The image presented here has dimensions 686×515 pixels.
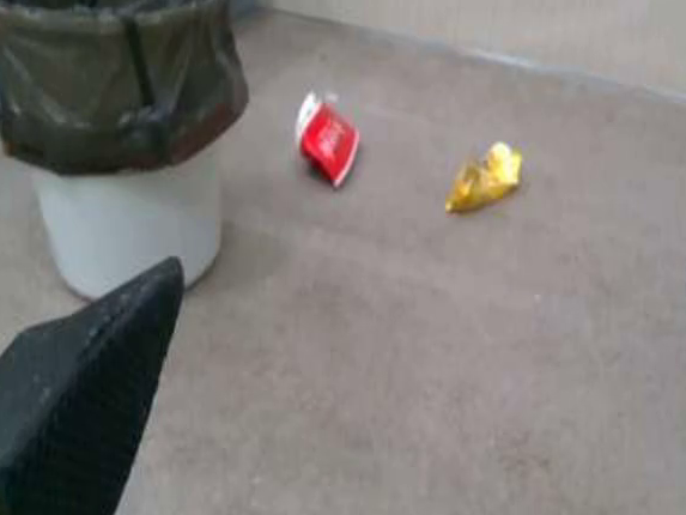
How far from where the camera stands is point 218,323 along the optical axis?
66.9cm

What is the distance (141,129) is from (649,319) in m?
0.60

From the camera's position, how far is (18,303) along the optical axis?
2.287 ft

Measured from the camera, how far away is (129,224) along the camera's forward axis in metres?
0.65

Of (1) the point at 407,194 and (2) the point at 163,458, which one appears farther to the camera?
(1) the point at 407,194

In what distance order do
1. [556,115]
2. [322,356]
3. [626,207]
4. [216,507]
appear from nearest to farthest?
[216,507]
[322,356]
[626,207]
[556,115]

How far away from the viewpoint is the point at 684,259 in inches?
31.33

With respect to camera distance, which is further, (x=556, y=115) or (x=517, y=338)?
(x=556, y=115)

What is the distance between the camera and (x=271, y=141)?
102.0cm

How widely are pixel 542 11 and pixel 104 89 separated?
3.699ft

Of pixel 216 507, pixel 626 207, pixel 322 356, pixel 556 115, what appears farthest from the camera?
pixel 556 115

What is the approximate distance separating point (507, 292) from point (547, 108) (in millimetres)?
597

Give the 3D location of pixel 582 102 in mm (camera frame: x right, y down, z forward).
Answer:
(528, -255, 1248)

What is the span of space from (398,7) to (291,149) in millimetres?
673

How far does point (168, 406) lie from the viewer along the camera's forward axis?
577mm

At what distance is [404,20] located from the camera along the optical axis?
153.2cm

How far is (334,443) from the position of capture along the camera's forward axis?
0.54 meters

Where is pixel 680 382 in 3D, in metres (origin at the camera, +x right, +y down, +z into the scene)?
(0.365, 0.101, 0.600)

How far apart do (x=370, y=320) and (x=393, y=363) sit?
0.07 m

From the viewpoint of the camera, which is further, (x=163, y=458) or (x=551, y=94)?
(x=551, y=94)

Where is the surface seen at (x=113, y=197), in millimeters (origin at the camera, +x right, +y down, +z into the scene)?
(-236, -47, 627)

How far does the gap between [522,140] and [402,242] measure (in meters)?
0.40

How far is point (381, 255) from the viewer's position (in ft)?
2.56
